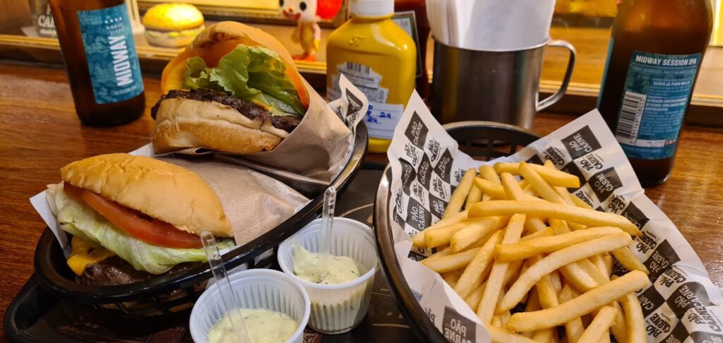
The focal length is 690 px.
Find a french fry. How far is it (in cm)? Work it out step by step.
Position in the image: (551, 213)
Opposite edges: (474, 205), (637, 227)
Apparent size = √((637 − 474)² + (227 − 205)²) = 164 px
Physical size ≈ 9.9 cm
Depth = focal length × physical size ÷ apparent size = 690 × 9.9 ÷ 164 = 41.7 cm
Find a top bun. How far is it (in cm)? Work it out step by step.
Position in the image: (152, 190)
Opposite edges: (68, 164), (229, 223)
Apparent size = √((229 − 68)² + (223 − 164)²) = 171 px
Physical size ≈ 10.2 cm
Depth = focal length × physical size ÷ apparent size = 690 × 10.2 ÷ 171 = 41.2 cm
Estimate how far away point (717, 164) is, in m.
0.588
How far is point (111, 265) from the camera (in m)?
0.402
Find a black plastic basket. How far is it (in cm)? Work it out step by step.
Position in the image: (188, 279)
Opposite edges: (58, 297), (364, 155)
Apparent size = √((364 − 58)² + (297 − 155)²) = 337 px
Physical size ≈ 19.1 cm
Depth = focal length × physical size ÷ apparent size = 690 × 19.1 ÷ 337 = 39.1 cm
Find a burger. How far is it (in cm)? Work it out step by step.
Position in the image: (134, 217)
Opposite edges: (54, 212), (230, 224)
Apparent size = √((230 − 54)² + (224 − 212)²) = 176 px
Physical size ≈ 10.4 cm
Depth = focal length × physical size ÷ apparent size = 690 × 10.4 ÷ 176 = 40.8 cm
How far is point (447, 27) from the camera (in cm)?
55.1
